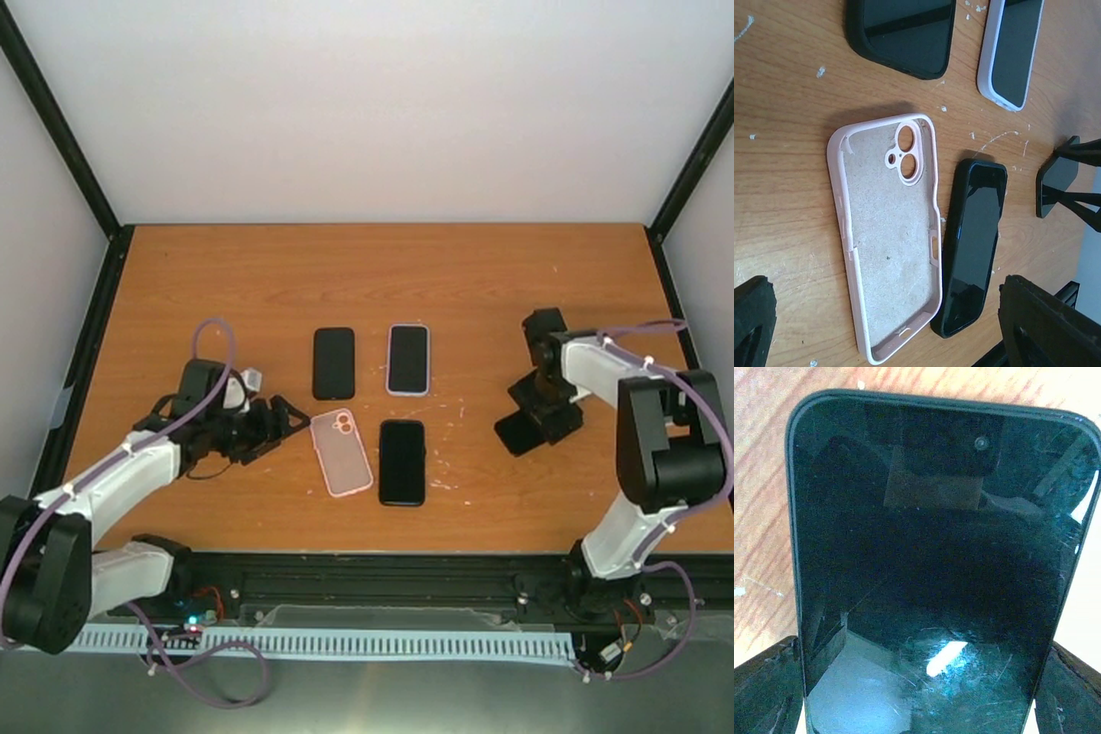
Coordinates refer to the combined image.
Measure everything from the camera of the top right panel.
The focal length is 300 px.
left-right and up-down from the gripper's centerline to the case at pixel (885, 340): left 0.0 cm, then down 10.9 cm
jaw tips to the case at pixel (885, 340) forward along the approach axis: 6.7 cm
